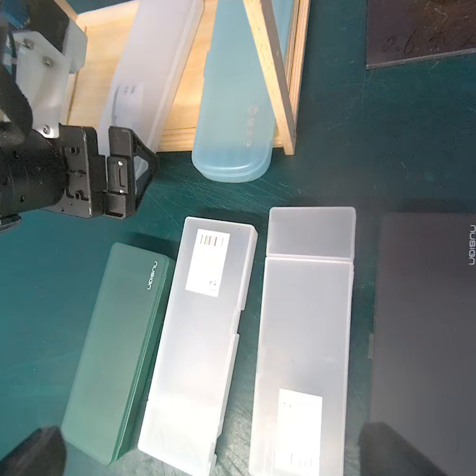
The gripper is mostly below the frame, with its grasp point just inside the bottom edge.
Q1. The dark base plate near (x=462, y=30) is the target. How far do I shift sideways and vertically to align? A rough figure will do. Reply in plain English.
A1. 22 centimetres right and 14 centimetres up, roughly.

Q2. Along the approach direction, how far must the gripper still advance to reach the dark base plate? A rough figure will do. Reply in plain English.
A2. 27 centimetres.

